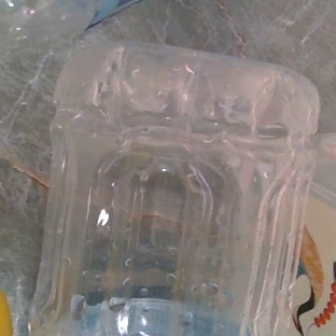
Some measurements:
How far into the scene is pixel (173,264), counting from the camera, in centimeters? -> approx. 12.8 centimeters
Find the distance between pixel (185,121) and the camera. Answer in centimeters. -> approx. 13.5 centimeters
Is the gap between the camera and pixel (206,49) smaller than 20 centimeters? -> yes
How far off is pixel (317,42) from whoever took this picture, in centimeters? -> approx. 14.8 centimeters
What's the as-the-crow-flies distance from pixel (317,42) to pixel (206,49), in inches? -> approx. 1.7 inches
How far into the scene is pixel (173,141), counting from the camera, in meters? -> approx. 0.132 meters
